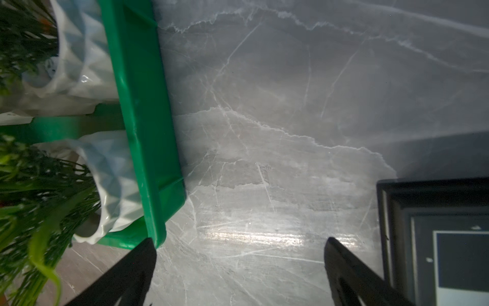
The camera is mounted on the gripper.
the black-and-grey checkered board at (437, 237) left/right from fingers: 0.12 m to the right
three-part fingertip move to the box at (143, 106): 0.09 m to the left, 0.05 m up, 0.09 m forward
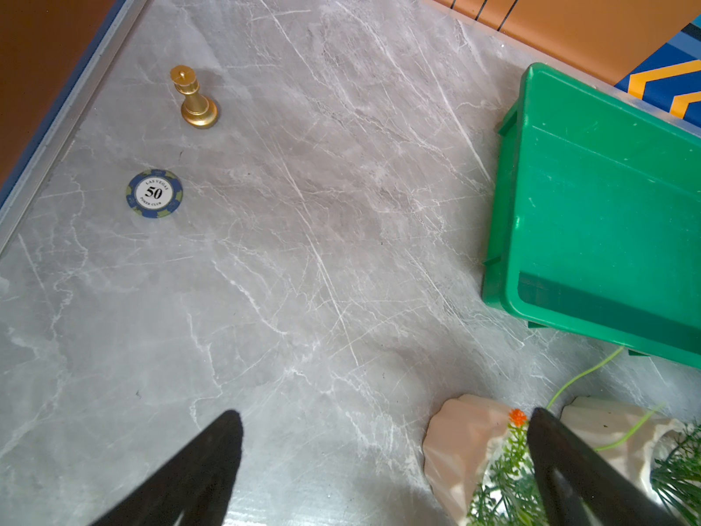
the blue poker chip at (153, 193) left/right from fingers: 0.20 m to the left
